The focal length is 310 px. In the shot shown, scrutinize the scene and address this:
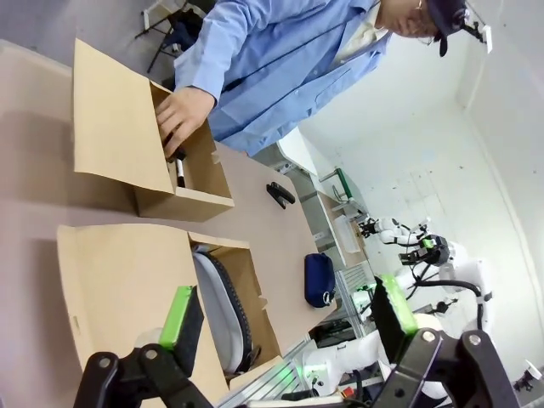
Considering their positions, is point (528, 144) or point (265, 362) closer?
point (265, 362)

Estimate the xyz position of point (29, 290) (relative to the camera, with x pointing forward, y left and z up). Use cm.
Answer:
(26.8, 27.9, -9.4)

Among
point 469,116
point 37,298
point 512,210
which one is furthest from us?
point 469,116

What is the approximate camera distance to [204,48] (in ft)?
1.705

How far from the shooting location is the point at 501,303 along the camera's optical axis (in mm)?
2510

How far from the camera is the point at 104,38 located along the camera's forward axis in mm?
1678

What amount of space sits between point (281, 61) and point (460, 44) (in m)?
3.089

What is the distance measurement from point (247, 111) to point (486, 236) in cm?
318.5

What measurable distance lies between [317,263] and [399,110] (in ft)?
9.840

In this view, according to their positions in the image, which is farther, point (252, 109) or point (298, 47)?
point (252, 109)

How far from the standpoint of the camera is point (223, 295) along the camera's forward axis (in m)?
0.458

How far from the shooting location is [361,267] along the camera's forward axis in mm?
2366

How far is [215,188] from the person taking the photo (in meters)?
0.636

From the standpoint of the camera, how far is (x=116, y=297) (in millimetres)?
302

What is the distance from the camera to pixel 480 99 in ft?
9.379

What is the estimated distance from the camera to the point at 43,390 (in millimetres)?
225

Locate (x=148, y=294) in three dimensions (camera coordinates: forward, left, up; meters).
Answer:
(0.337, 0.147, -0.102)

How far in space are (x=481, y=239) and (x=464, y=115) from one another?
159.1 centimetres

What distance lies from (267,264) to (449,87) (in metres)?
3.526

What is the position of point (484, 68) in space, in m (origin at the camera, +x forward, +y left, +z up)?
(2.571, -2.333, 1.540)

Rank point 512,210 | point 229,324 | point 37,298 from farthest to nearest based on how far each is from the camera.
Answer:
point 512,210, point 229,324, point 37,298

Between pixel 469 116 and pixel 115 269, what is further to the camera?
pixel 469 116

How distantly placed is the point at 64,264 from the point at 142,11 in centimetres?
286.2
